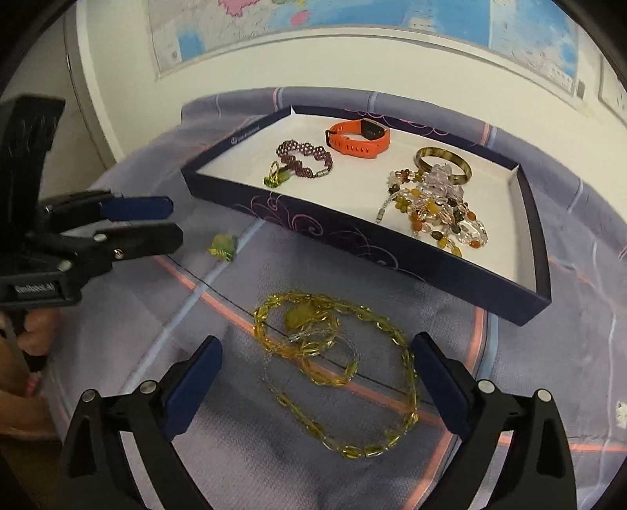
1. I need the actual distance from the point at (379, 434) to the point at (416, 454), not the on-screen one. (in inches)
0.9
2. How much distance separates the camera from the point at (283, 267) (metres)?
0.148
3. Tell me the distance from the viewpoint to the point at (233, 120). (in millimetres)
331
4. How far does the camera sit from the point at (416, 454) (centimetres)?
7.9
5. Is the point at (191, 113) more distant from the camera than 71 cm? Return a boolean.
False
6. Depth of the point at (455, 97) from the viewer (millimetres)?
220
